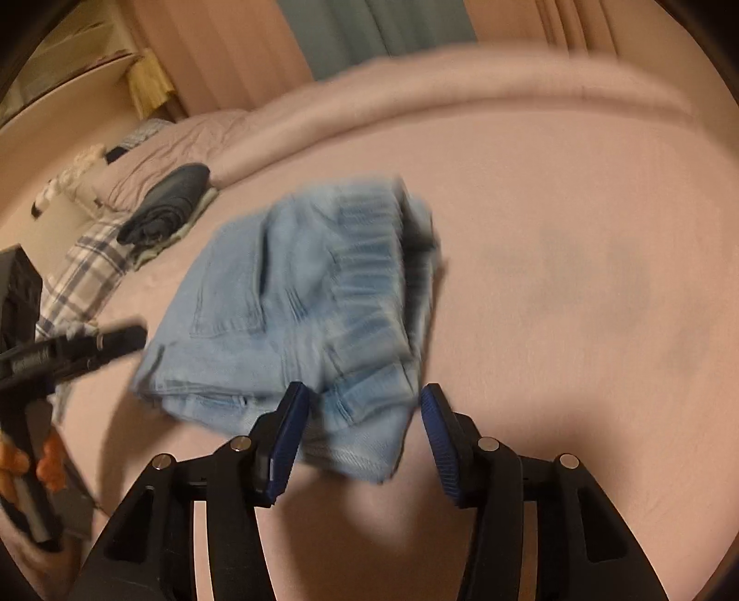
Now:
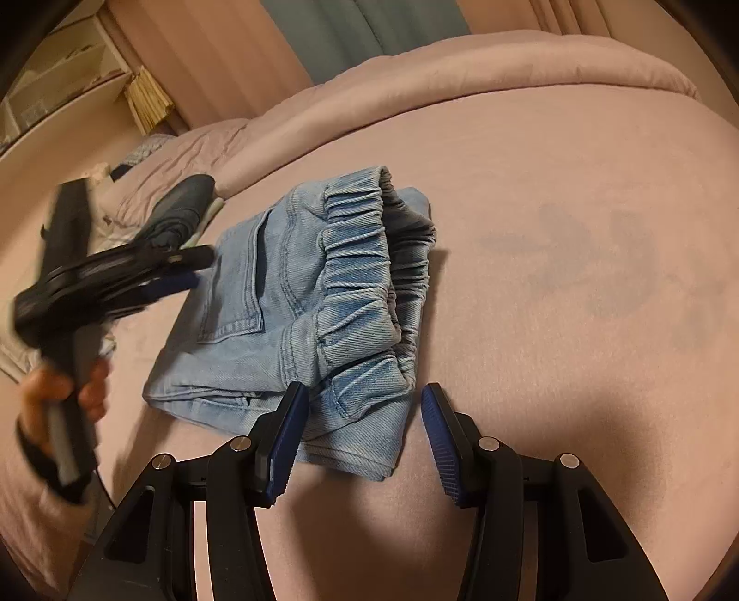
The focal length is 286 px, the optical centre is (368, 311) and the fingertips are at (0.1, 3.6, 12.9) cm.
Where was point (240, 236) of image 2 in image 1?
[242, 233]
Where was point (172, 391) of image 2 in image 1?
[164, 386]
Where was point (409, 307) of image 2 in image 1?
[413, 313]
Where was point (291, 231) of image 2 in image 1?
[298, 234]
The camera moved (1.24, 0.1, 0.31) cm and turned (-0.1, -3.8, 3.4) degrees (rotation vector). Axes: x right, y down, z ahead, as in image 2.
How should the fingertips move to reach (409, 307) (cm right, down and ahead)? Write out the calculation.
In image 1: (413, 313)
Lens distortion: small
With the camera's turn undone = (413, 313) rotated by (0.1, 3.8, -3.4) degrees = (433, 309)
Shift in x = 433 − 409 = 24 px
Pixels from centre = 433 − 368 = 65 px
Depth = (focal length × move right − pixels from centre × move ahead) ÷ shift = (286 × 1.24 − 65 × 0.31) ÷ 24 = (354.64 − 20.15) ÷ 24 = 334.49 ÷ 24 = 13.9 cm
Right of the camera = (x − centre x) × depth ÷ focal length = (409 − 368) × 13.9 ÷ 286 = 2.0 cm
Down from the camera = (y − centre y) × depth ÷ focal length = (307 − 311) × 13.9 ÷ 286 = -0.2 cm
Offset = (right, down, depth) − fingertips = (2.0, -0.2, 13.9) − (0.1, 3.6, 12.9) = (1.9, -3.8, 1.0) cm
Between the fingers? no
